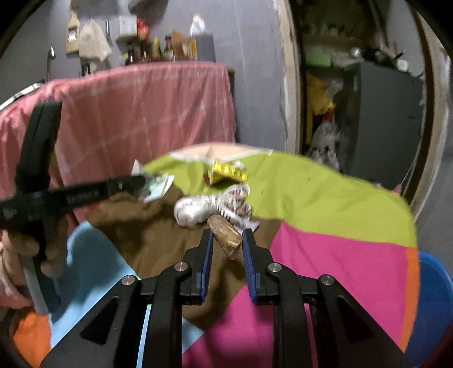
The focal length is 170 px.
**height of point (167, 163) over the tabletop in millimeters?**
18 mm

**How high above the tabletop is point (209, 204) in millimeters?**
20 mm

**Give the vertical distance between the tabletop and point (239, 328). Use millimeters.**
0 mm

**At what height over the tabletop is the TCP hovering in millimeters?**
43 mm

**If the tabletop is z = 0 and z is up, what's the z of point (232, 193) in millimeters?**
24 mm

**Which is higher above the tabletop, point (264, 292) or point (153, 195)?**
point (264, 292)

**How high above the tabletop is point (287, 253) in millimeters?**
0 mm

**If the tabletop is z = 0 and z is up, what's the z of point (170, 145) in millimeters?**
18 mm

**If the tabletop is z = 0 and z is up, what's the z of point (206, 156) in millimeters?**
16 mm

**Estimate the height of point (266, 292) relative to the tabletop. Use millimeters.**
72 mm

